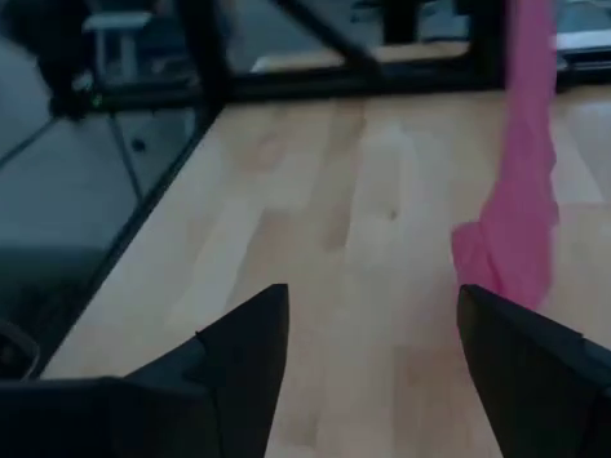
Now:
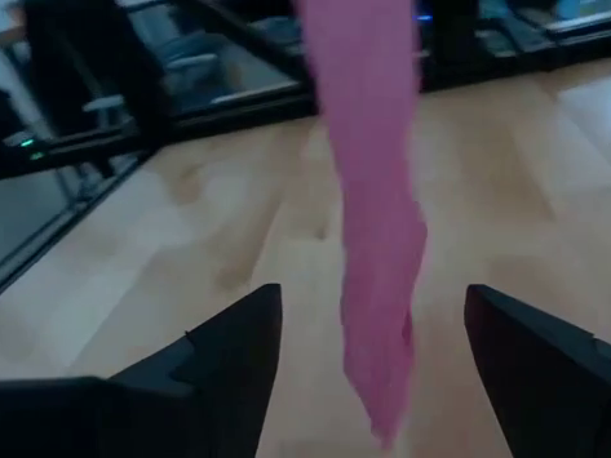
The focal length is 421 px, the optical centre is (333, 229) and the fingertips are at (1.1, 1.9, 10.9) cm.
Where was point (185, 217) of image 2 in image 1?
[277, 184]
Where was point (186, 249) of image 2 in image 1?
[288, 214]
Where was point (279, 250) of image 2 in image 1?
[363, 224]
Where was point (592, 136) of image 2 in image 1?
[584, 157]
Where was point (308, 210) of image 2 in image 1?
[378, 192]
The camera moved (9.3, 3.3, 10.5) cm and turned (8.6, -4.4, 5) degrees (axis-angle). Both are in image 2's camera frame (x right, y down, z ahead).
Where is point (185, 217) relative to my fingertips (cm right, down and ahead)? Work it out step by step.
Same point in image 1: (277, 184)
Lens distortion: small
Without the rotation = (277, 184) rotated by (-8.6, 4.4, -5) degrees = (309, 251)
Parallax in x = 309 - 185 = 124 px
Pixels from centre = 309 - 333 = -24 px
Depth = (focal length * move right - pixels from centre * move ahead) / parallax = (421 * 9.3 - (-24) * 10.5) / 124 = (3915.3 - (-252)) / 124 = 4167.3 / 124 = 33.6 cm
Right of the camera = (x - centre x) * depth / focal length = (185 - 333) * 33.6 / 421 = -11.8 cm
Down from the camera = (y - centre y) * depth / focal length = (217 - 229) * 33.6 / 421 = -1.0 cm
Offset = (right, down, depth) - fingertips = (-11.8, -1.0, 33.6) - (1.1, 1.9, 10.9) = (-12.9, -2.9, 22.7) cm
If I closed now, would that point be between the fingertips? no
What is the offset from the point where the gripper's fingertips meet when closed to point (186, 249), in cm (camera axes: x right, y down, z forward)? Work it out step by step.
Same point in image 1: (288, 214)
Lens distortion: small
Without the rotation = (288, 214) rotated by (-8.6, 4.4, -5) degrees = (322, 280)
Parallax in x = 322 - 186 = 136 px
Pixels from centre = 322 - 333 = -11 px
Depth = (focal length * move right - pixels from centre * move ahead) / parallax = (421 * 9.3 - (-11) * 10.5) / 136 = (3915.3 - (-115.5)) / 136 = 4030.8 / 136 = 29.6 cm
Right of the camera = (x - centre x) * depth / focal length = (186 - 333) * 29.6 / 421 = -10.3 cm
Down from the camera = (y - centre y) * depth / focal length = (249 - 229) * 29.6 / 421 = 1.4 cm
Offset = (right, down, depth) - fingertips = (-10.3, 1.4, 29.6) - (1.1, 1.9, 10.9) = (-11.4, -0.5, 18.7) cm
If I closed now, would that point be between the fingertips? no
